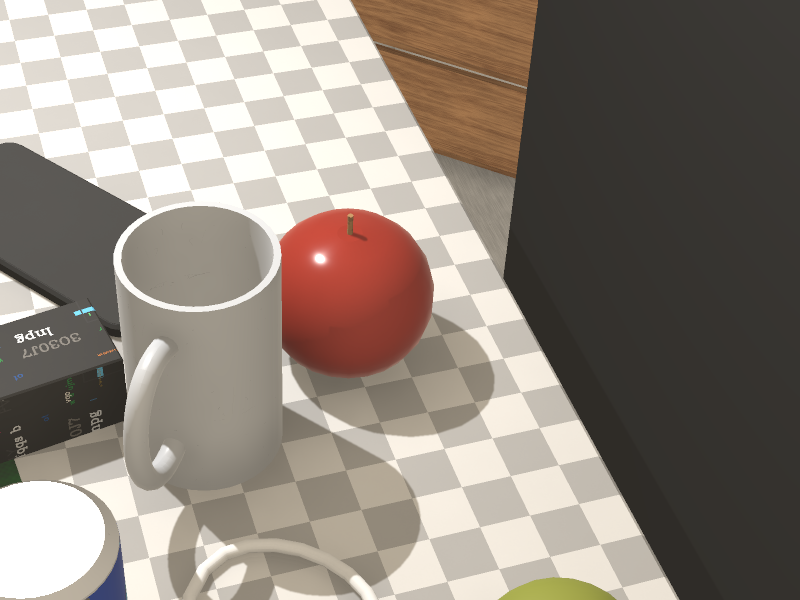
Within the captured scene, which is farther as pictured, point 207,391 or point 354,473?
point 354,473

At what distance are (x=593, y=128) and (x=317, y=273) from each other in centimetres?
45.9

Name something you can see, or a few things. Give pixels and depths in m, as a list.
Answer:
- phone (60,232): 0.766 m

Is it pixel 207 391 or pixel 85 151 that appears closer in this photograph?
pixel 207 391

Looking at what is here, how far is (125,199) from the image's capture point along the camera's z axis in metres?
0.800

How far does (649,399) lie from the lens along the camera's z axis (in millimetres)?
1073

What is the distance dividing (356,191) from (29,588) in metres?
0.391

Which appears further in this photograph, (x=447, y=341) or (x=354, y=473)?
(x=447, y=341)

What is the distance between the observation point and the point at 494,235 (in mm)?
1880

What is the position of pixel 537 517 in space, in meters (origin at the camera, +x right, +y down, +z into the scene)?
(0.059, 0.093, 0.660)

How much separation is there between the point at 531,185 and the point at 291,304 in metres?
0.572

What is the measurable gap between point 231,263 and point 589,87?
1.587ft

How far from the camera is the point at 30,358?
0.660 metres

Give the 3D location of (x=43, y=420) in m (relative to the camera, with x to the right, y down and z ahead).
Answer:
(-0.152, 0.052, 0.662)

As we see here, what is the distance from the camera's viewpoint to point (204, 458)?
2.126 ft

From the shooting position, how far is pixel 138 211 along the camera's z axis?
781 millimetres

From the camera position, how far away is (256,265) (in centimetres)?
64.6

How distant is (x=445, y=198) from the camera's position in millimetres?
813
